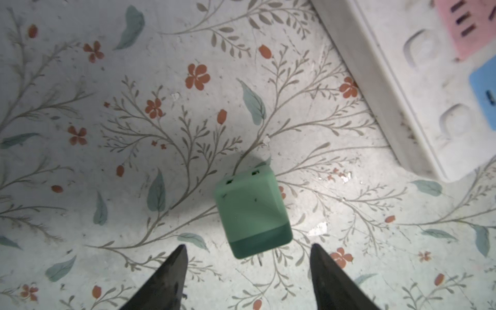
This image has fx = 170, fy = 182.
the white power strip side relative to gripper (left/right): right
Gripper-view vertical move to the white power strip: up
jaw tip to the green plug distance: 2.6 cm
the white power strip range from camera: 8.7 cm
